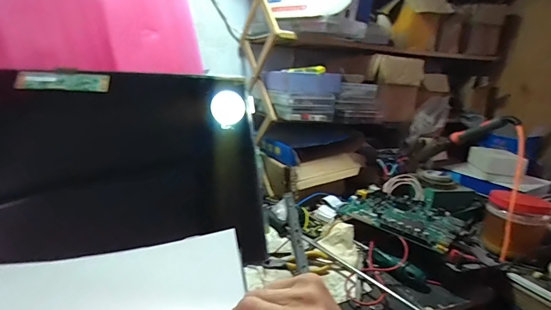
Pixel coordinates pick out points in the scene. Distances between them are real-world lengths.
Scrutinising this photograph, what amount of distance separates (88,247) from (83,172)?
0.197m

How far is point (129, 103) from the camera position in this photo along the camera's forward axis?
35.98 inches

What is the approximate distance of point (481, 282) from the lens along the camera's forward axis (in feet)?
1.756

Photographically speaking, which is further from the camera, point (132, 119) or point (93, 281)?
point (132, 119)

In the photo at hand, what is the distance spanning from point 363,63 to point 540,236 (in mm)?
522

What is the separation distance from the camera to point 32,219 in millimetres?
832

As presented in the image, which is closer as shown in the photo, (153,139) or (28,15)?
(28,15)

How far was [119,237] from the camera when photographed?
942 millimetres

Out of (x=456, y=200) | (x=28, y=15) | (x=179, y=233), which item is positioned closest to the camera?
(x=28, y=15)

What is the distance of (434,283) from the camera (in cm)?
54.5

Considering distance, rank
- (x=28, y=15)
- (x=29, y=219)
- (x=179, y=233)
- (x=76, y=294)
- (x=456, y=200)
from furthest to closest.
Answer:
(x=179, y=233) → (x=29, y=219) → (x=456, y=200) → (x=28, y=15) → (x=76, y=294)

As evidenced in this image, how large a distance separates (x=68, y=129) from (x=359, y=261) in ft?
2.534

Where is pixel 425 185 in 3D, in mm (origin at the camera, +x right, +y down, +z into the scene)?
(325, 65, 740)

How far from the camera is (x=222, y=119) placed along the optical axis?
134.2cm

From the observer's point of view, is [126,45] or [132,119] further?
[132,119]

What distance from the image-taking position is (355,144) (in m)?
0.850

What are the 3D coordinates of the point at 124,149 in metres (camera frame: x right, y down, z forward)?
(-0.414, -0.014, 0.939)

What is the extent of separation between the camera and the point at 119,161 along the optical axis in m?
0.939

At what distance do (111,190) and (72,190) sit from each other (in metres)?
0.093

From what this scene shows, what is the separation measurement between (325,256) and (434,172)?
350 mm

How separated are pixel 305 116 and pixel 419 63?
33.4 centimetres

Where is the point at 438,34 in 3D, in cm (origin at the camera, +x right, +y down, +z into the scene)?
(44.4, -32.7, 93.3)

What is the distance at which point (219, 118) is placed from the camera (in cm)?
135.2
